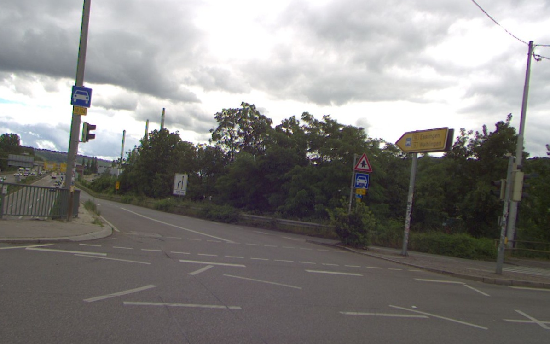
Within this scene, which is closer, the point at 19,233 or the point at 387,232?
the point at 19,233

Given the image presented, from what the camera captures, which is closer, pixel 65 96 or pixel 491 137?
pixel 65 96

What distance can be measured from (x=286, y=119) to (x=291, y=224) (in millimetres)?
23682

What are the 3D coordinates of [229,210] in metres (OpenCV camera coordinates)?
(-3.29, 2.65, 32.23)

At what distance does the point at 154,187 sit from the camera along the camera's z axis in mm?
68019

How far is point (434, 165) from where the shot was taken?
3382 centimetres

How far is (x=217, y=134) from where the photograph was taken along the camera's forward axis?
4857 centimetres

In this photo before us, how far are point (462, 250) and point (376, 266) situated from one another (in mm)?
12400

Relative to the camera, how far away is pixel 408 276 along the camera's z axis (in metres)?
11.9

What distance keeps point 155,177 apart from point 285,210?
4283 cm

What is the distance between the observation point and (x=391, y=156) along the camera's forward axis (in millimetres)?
37431

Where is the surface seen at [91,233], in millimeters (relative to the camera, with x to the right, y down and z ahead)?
(-4899, 1571, 11810)

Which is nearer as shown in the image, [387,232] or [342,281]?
[342,281]

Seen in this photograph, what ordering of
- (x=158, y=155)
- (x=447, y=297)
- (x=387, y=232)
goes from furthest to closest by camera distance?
(x=158, y=155)
(x=387, y=232)
(x=447, y=297)

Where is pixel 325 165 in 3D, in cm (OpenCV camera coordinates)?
(366, -49, 3401)

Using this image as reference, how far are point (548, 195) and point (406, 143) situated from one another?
16438 mm

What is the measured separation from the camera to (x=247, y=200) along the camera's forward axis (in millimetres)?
36429

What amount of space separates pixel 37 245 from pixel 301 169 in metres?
24.6

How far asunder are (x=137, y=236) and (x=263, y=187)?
22.5 m

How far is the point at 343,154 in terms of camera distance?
98.2ft

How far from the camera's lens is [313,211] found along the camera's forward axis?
3084cm

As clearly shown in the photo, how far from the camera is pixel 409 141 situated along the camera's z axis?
1875 cm

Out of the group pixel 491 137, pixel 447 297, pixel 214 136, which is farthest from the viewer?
pixel 214 136
